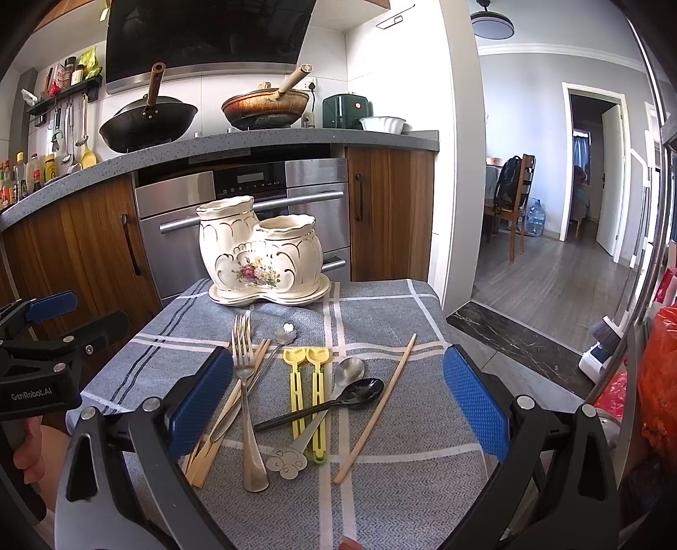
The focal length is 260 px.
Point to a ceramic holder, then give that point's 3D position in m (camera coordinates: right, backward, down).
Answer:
[264,258], at (-0.089, -0.320, -0.024)

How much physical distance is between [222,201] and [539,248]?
275.8 centimetres

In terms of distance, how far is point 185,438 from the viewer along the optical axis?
61 mm

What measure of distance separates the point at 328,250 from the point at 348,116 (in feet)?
2.343

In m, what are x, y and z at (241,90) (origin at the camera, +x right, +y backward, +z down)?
(-0.430, -0.918, -0.863)

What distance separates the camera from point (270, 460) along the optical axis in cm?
15.6

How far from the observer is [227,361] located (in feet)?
0.332

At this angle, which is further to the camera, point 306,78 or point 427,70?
point 306,78

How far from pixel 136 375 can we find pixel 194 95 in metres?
1.151

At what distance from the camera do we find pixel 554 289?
1.299 m

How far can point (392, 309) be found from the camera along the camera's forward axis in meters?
0.345

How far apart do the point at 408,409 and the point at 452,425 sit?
4.2cm

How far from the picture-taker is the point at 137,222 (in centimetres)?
46.9

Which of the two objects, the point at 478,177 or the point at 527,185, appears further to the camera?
the point at 527,185

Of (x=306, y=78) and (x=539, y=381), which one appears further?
(x=306, y=78)

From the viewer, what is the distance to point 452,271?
1062mm

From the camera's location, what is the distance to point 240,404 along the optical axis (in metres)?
0.209

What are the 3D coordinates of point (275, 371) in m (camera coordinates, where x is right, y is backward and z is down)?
(-0.062, -0.253, 0.097)
